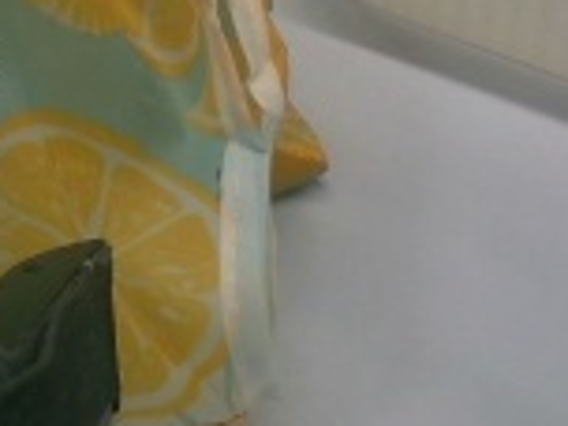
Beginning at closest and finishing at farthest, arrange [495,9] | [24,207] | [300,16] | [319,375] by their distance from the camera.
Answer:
[24,207]
[319,375]
[495,9]
[300,16]

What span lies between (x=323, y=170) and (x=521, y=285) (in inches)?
2.22

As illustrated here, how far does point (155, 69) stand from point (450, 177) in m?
0.093

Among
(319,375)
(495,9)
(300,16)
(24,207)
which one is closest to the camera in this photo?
(24,207)

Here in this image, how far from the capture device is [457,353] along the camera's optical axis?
17.5cm

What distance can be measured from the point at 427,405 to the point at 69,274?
10.1 cm

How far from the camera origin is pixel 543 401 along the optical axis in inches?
6.52

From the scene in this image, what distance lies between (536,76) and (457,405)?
0.334ft

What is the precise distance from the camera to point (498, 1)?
0.691 feet

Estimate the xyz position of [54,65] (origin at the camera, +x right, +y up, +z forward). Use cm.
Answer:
(-3.5, 2.3, 12.9)

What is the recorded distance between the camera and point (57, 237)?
0.124 meters

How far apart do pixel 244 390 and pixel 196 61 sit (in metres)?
0.058

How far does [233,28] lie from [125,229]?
0.047 metres

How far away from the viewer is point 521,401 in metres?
0.166

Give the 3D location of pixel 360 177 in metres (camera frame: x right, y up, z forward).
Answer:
(0.020, 0.009, 0.209)

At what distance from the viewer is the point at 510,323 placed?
0.583 ft

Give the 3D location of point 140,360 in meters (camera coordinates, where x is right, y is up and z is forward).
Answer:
(-0.023, -0.024, 0.130)

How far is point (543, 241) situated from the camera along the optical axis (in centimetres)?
19.0

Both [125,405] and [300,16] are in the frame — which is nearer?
[125,405]

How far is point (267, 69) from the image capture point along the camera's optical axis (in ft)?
0.528

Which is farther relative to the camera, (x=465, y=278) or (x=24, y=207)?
(x=465, y=278)

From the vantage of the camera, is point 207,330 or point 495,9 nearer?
point 207,330

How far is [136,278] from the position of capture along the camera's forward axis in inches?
5.22
